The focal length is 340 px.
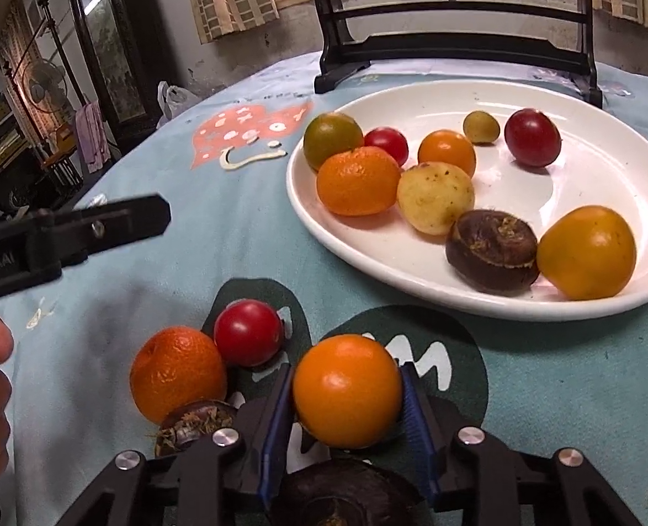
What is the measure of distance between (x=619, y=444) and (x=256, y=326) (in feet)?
0.51

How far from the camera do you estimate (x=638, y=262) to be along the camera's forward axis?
11.4 centimetres

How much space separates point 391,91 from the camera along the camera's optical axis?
0.862 ft

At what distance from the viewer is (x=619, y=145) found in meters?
0.17

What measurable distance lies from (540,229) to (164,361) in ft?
0.62

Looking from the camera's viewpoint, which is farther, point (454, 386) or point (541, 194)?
point (541, 194)

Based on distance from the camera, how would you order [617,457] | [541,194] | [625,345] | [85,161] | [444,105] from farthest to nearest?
[85,161]
[444,105]
[541,194]
[625,345]
[617,457]

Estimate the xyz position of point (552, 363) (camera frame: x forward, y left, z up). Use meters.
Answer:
(0.110, -0.091, -0.039)

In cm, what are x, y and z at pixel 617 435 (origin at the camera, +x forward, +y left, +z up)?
(7.7, -10.8, -6.2)

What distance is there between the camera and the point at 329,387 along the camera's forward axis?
0.321ft

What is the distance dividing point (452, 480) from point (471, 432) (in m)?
0.01

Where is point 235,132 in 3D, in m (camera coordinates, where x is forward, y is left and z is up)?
(0.357, 0.101, 0.149)

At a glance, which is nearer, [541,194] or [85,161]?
[541,194]

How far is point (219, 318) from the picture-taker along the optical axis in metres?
0.14

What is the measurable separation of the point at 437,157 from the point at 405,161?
0.04 m

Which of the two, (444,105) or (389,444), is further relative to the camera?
(444,105)

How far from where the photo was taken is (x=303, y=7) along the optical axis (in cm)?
93.6

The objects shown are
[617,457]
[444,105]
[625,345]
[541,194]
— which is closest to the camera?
[617,457]

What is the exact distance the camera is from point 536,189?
0.18 meters

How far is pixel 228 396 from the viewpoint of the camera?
140 millimetres

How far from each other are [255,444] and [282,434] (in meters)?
0.01

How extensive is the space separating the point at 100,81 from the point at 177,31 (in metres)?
0.54

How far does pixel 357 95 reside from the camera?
353 mm
